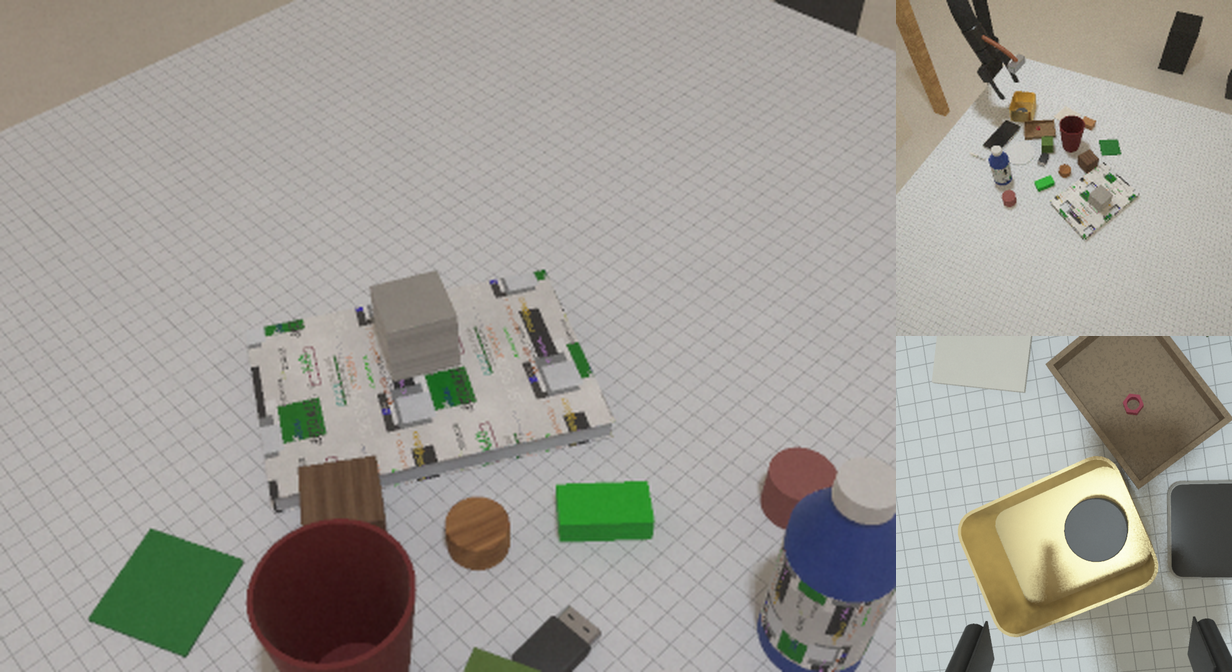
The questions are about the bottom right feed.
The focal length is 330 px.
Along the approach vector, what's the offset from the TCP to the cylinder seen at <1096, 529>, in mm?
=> That'd be 97 mm.
